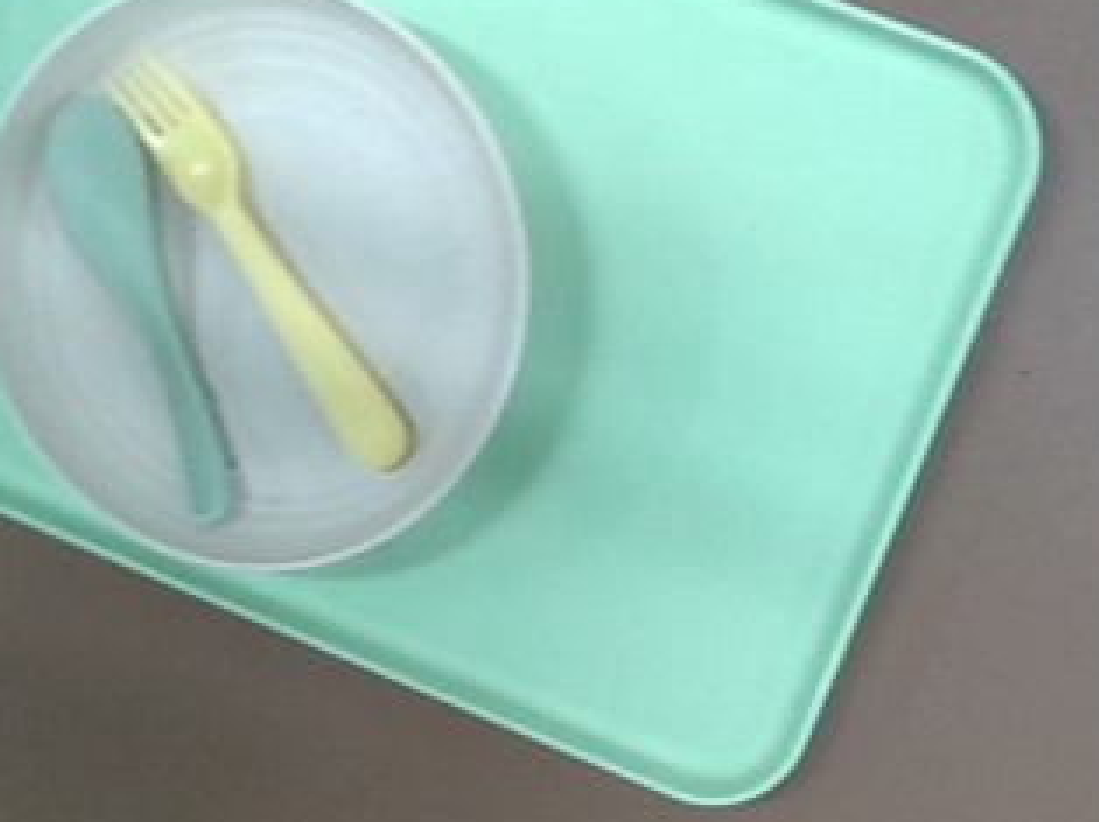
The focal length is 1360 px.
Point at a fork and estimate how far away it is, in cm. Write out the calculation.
Pixel: (166, 113)
Opposite edges: (134, 61), (402, 462)
Span in pixels = √((402 − 134)² + (462 − 61)²) = 482 px
True span ≈ 16.2 cm
Distance from the camera = focal length × true span / span in pixels = 1360 × 16.2 / 482 = 45.7 cm
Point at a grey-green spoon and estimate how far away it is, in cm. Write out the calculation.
Pixel: (96, 166)
Opposite edges: (69, 102), (224, 514)
Span in pixels = √((224 − 69)² + (514 − 102)²) = 440 px
True span ≈ 14.8 cm
Distance from the camera = focal length × true span / span in pixels = 1360 × 14.8 / 440 = 45.7 cm
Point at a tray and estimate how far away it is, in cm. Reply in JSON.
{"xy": [775, 183], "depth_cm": 44.3}
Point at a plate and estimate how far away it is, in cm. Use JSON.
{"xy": [376, 166], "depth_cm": 45.8}
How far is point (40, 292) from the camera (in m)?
0.473
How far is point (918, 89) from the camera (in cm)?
43.2
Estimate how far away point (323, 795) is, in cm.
50.3
